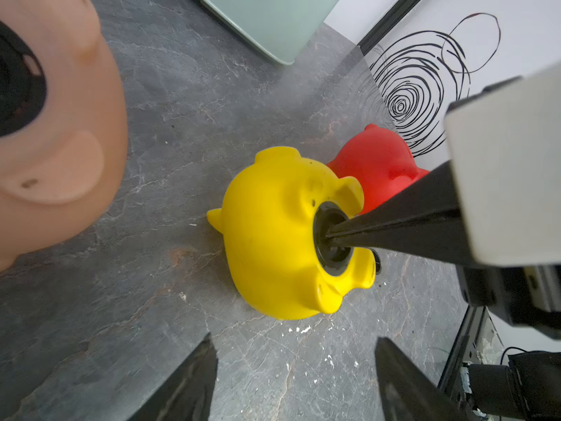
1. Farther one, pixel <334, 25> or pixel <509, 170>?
pixel <334, 25>
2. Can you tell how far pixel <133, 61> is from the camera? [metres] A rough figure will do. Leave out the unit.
0.22
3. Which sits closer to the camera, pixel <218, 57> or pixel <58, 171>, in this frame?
pixel <58, 171>
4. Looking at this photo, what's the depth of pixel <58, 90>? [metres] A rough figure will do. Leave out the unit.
0.09
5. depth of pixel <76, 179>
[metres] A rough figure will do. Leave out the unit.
0.08
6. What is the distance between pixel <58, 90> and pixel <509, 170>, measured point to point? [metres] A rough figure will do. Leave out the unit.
0.13
